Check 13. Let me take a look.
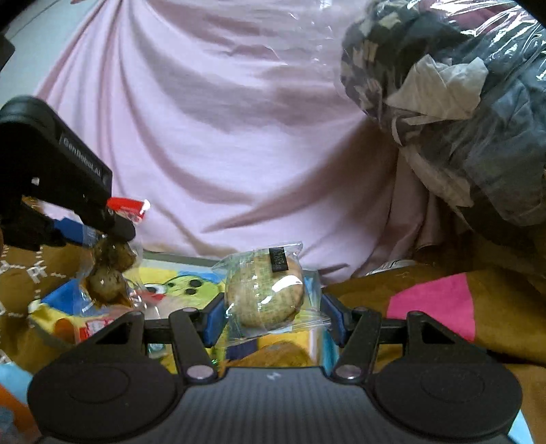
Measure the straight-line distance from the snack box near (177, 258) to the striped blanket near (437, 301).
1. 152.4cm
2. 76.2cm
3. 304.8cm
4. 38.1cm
4
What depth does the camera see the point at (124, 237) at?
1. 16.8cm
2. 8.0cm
1
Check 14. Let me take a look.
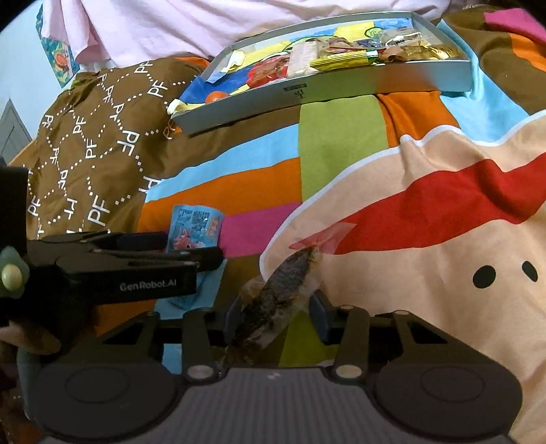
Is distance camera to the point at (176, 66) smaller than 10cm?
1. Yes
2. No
2
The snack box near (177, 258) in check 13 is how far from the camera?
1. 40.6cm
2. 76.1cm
1
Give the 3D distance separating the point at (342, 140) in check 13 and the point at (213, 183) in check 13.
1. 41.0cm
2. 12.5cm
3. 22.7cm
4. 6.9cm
3
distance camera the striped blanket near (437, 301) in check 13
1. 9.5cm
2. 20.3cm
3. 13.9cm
2
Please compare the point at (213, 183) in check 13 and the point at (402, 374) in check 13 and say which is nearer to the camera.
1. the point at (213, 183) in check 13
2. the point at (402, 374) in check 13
2
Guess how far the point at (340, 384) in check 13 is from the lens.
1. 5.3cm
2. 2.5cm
1
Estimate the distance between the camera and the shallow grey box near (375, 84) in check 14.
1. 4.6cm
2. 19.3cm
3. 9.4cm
2
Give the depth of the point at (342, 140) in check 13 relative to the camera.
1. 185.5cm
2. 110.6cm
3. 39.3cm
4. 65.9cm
3
